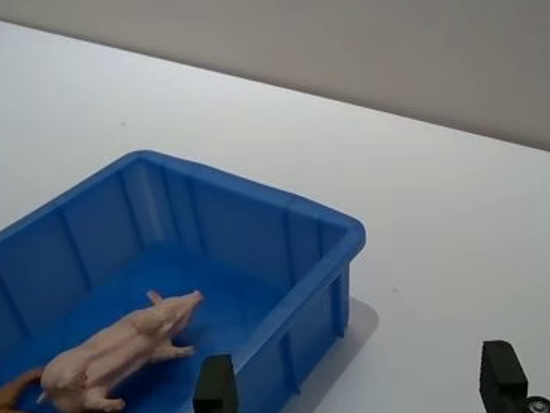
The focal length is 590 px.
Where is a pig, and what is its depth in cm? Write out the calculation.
Pixel: (79, 377)
Endpoints: (55, 406), (195, 308)
Size in pixels = √((195 − 55)² + (406 − 308)²) = 171 px
Physical size ≈ 8.5 cm
Depth = focal length × physical size ÷ size in pixels = 590 × 8.5 ÷ 171 = 29.3 cm
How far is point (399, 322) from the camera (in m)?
0.359
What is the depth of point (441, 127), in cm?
54.3
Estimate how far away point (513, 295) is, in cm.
37.4
